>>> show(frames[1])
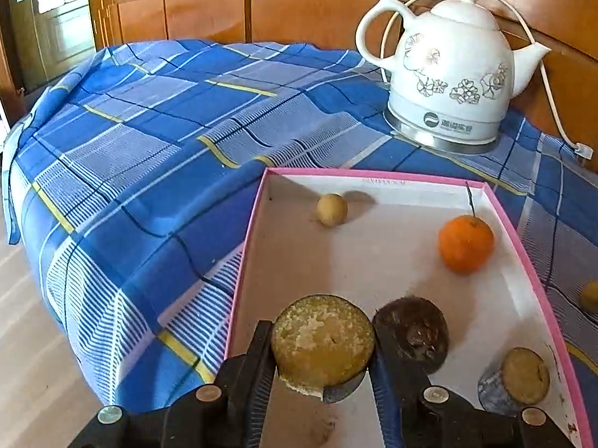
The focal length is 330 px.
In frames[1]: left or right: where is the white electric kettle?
Right
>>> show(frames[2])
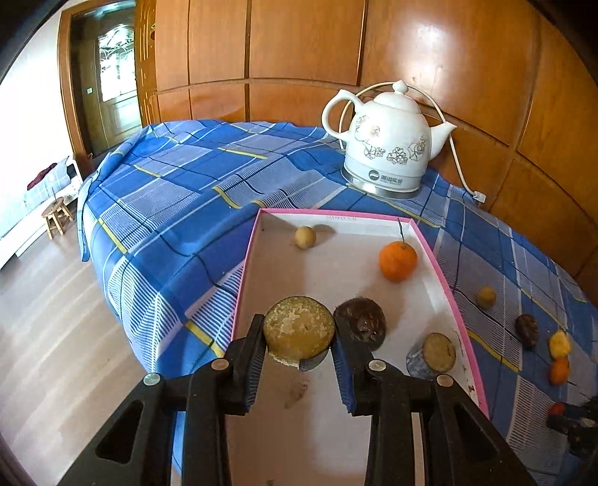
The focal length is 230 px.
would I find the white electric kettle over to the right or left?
Right
